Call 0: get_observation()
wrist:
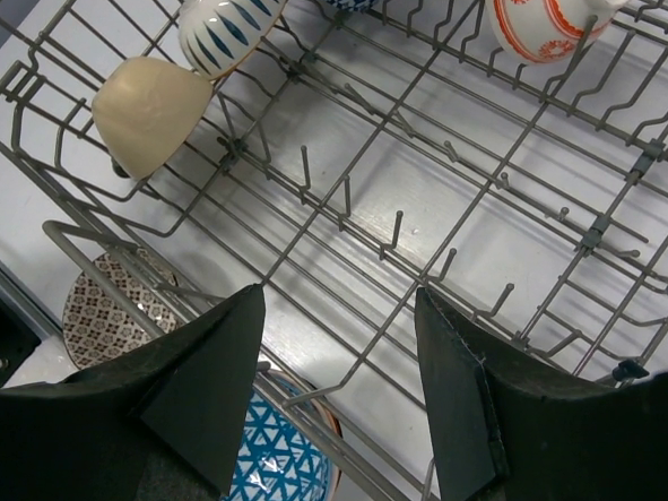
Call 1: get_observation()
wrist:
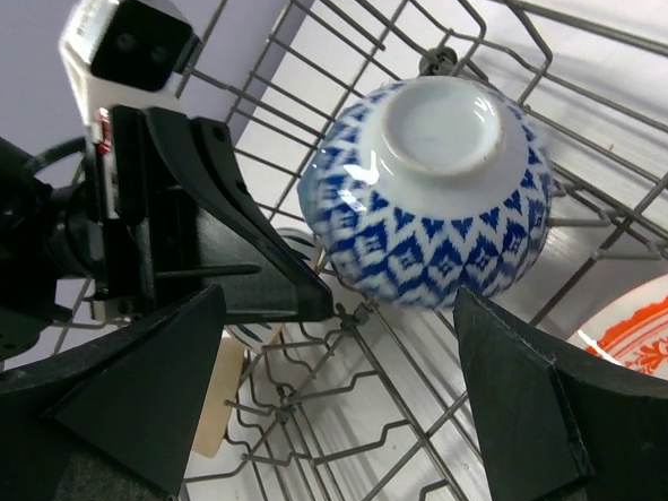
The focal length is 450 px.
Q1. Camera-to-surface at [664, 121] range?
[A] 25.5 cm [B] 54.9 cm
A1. A

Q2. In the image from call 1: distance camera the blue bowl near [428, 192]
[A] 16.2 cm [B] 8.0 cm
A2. A

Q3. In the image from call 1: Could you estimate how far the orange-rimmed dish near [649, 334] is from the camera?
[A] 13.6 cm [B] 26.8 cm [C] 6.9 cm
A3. A

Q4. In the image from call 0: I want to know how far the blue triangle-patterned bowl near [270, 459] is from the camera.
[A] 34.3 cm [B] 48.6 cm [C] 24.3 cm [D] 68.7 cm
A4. A

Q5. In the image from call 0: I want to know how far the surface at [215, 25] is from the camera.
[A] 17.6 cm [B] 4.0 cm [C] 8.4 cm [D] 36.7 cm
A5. D

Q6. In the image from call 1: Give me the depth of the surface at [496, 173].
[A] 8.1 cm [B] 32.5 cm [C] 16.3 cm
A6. C

